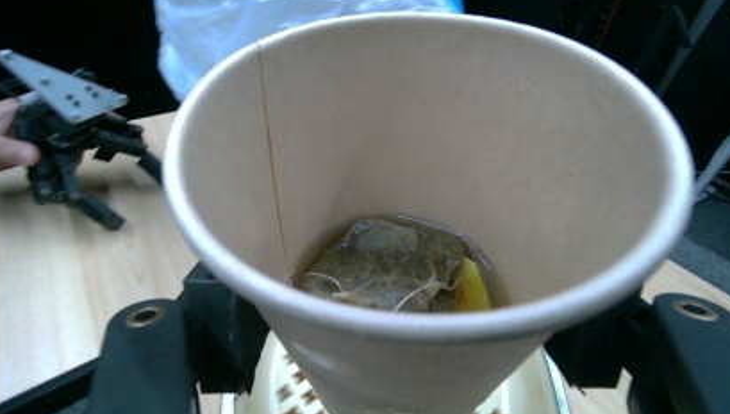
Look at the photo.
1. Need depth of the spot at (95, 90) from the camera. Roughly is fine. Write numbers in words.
Three hundred sixty-two millimetres
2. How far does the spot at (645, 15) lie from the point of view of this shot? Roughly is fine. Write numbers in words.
One thousand seven hundred thirty-seven millimetres
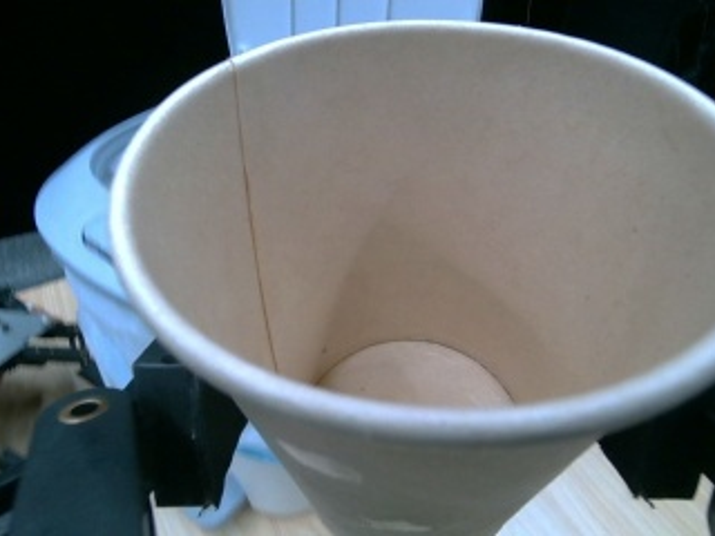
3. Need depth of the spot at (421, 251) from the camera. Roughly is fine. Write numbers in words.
One hundred thirty-one millimetres
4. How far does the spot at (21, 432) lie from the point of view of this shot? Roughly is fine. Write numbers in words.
Four hundred one millimetres
